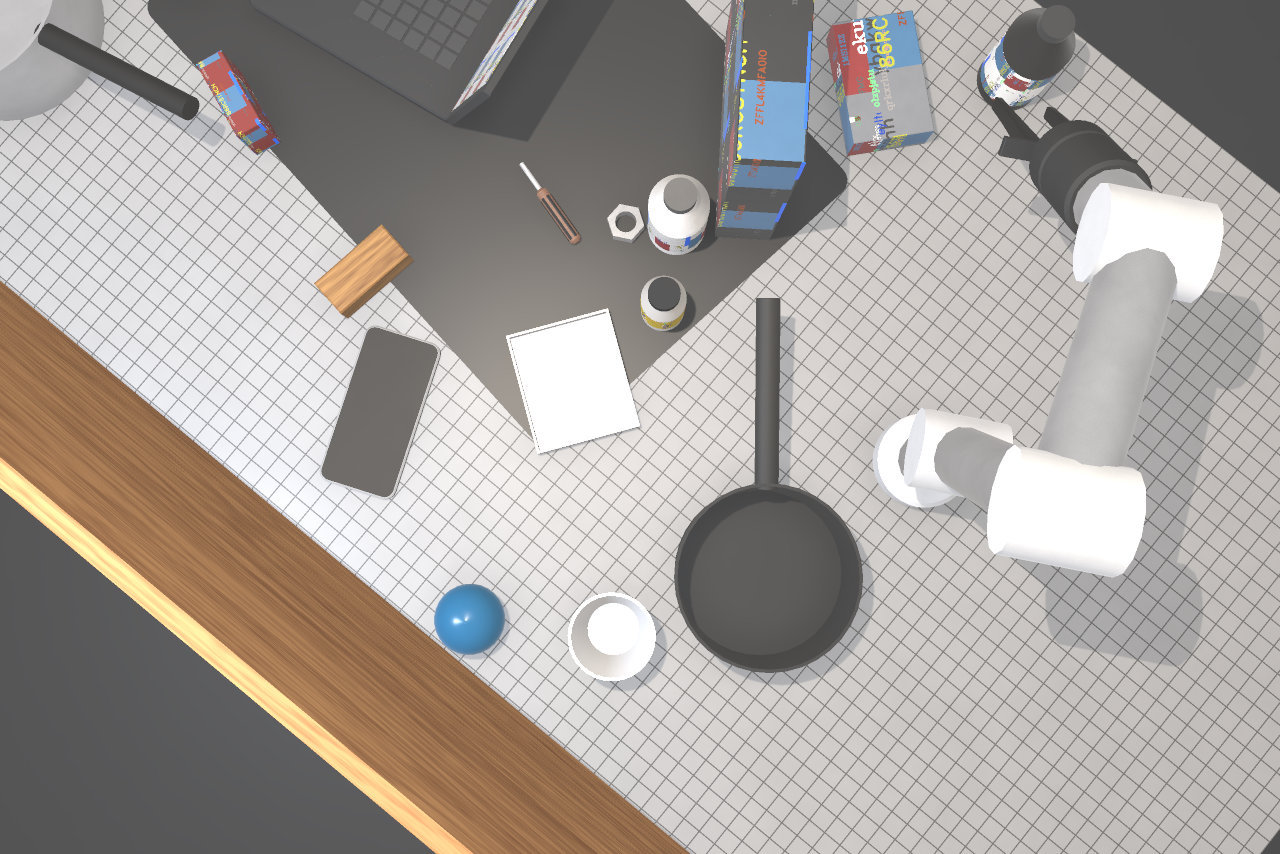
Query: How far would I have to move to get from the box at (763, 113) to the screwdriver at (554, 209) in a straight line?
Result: Around 0.33 m, point to point.
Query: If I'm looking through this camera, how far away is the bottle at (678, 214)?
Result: Around 1.16 m.
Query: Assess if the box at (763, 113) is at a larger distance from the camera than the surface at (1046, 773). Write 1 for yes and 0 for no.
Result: 0
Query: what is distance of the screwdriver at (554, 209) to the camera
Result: Somewhere near 1.27 m.
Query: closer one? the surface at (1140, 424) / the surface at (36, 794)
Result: The surface at (1140, 424), by the look of it.
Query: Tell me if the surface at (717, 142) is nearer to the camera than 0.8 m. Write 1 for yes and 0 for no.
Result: 0
